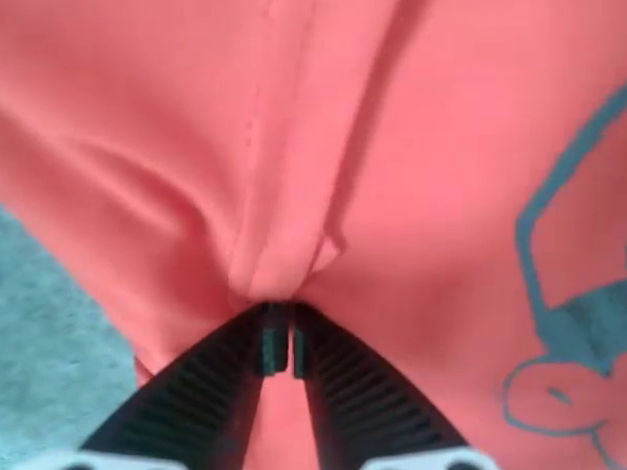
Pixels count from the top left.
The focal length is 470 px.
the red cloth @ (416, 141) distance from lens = 10.5 centimetres.
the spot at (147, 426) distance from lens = 8.4 centimetres.
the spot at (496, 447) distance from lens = 15.8 centimetres.
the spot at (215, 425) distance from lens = 8.7 centimetres.
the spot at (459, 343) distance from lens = 13.6 centimetres.
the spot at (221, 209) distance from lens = 11.2 centimetres.
